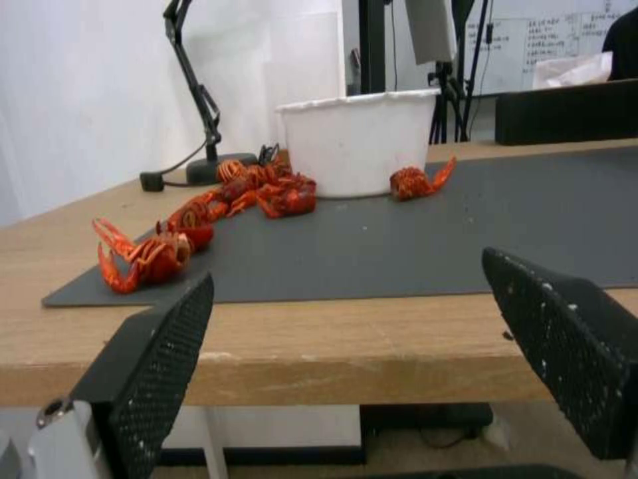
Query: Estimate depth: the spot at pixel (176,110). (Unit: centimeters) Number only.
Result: 80.0
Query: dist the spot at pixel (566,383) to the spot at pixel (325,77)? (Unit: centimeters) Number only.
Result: 70.1
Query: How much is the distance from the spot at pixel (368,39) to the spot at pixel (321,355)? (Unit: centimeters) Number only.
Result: 83.0
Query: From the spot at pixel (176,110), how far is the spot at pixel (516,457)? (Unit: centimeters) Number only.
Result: 125.1
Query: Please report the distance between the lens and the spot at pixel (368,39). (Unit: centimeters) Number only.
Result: 85.4
